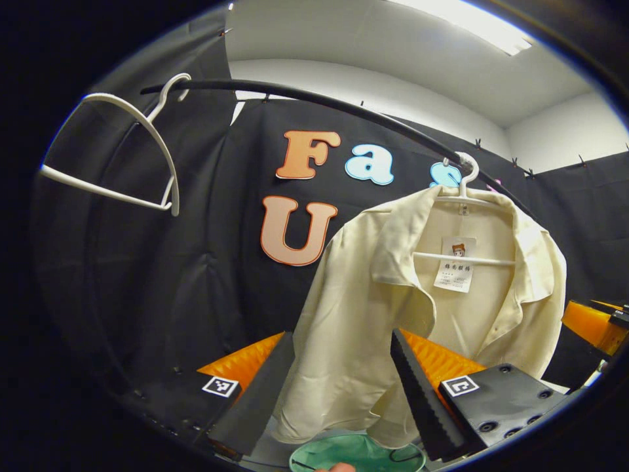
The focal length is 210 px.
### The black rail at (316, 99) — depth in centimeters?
20.6 cm.

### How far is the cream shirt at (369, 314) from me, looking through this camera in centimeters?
27.3 cm.

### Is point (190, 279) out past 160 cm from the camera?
No.

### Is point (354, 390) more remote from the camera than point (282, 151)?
No.

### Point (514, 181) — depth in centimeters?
76.3 cm.

